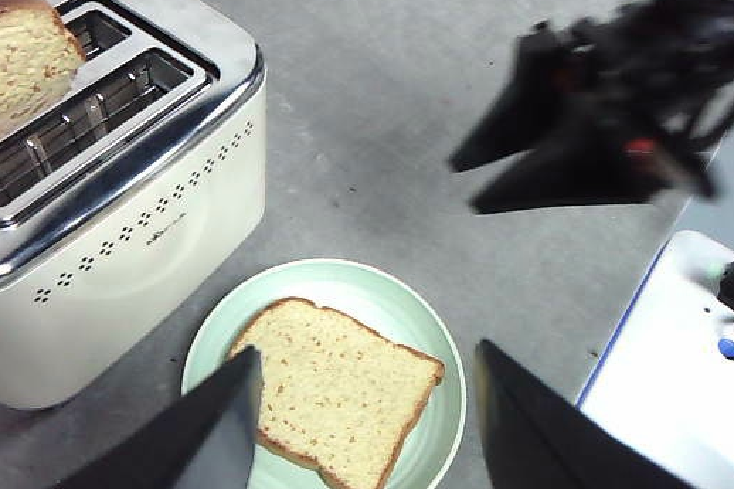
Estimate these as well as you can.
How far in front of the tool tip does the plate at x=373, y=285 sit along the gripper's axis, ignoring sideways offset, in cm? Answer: about 37.4 cm
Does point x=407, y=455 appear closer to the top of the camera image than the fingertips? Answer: no
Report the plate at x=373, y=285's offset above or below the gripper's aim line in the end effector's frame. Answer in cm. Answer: 17.9 cm down
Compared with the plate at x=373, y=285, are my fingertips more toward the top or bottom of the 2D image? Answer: bottom
